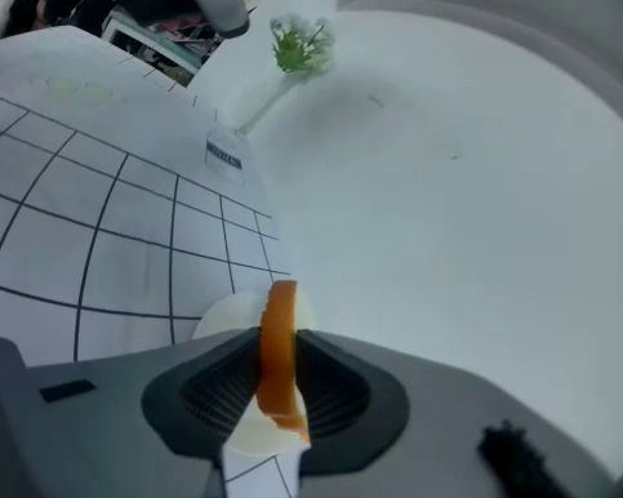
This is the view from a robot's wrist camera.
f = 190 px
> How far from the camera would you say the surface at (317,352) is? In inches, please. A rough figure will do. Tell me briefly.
Maybe 4 inches.
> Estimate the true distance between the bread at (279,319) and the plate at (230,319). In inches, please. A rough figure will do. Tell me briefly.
Around 4 inches.
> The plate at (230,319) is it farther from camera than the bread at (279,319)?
Yes.
